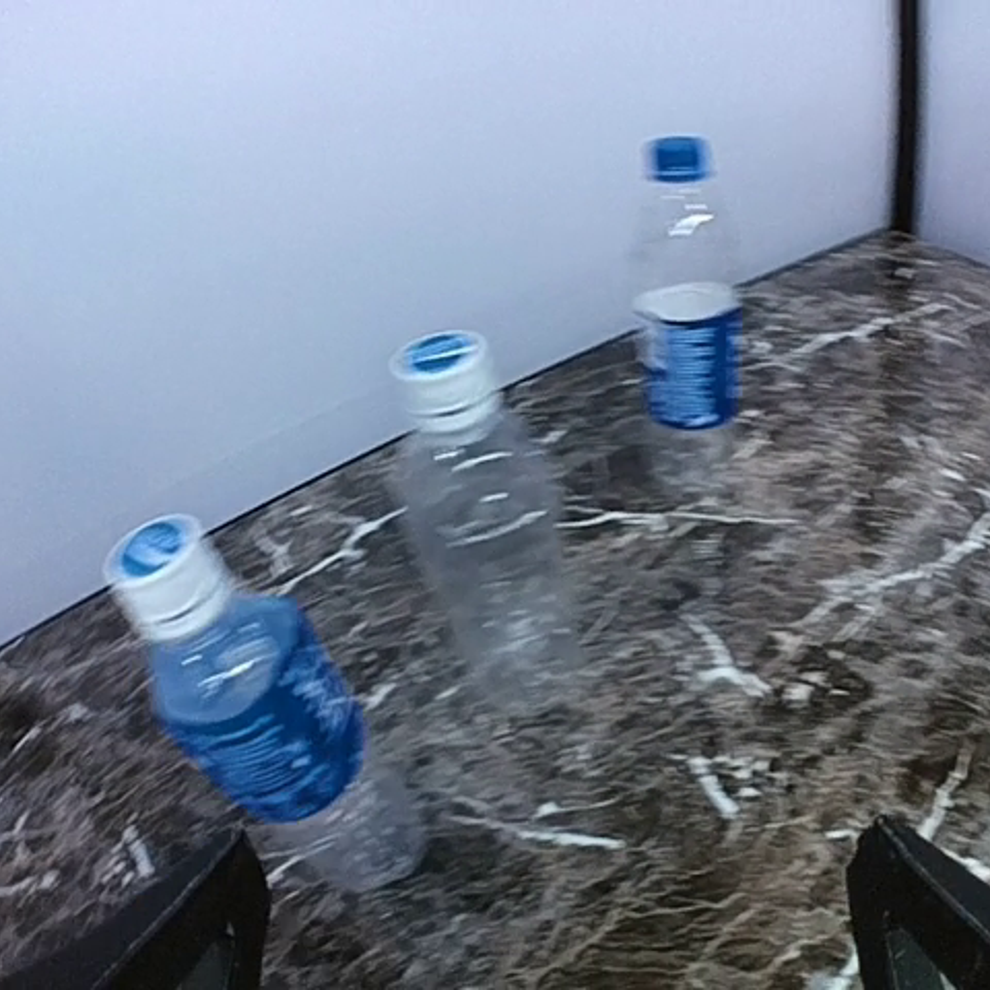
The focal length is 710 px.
[request] If the dark blue cap located at (677,159) and the blue-labelled bottle located at (252,696) swapped places, which one would move rightward in the picture, the dark blue cap located at (677,159) or the blue-labelled bottle located at (252,696)?
[reply] The blue-labelled bottle
[request] Does the right side of the frame lie nearer to the blue-labelled bottle located at (252,696) than the left side does?
[reply] No
[request] Suppose someone rolled the white cap located at (170,578) directly at the dark blue cap located at (677,159). Would it head toward the right or left of the photo?
[reply] Right
[request] Does the white cap located at (170,578) lie within pixel columns 0 to width / 2?
[reply] Yes
